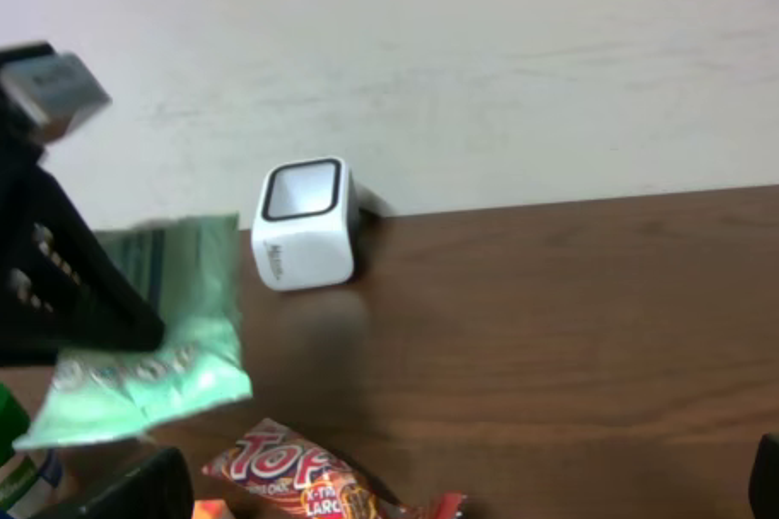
fingertip-to-snack packet at column 275, row 463 distance	22.3 centimetres
